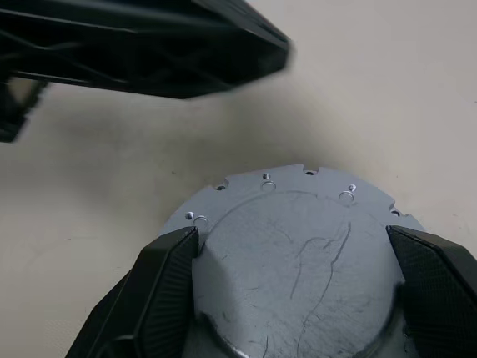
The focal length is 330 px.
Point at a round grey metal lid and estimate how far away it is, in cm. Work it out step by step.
Location: (297, 275)
Endpoints: (195, 307), (389, 242)
Span in the image = √((389 - 195)² + (307 - 242)²) = 205 px
True span ≈ 5.6 cm
Depth = focal length · true span / span in the image = 330 · 5.6 / 205 = 9.0 cm
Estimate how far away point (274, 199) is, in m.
0.103
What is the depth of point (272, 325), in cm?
7.9
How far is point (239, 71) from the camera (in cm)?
8.6
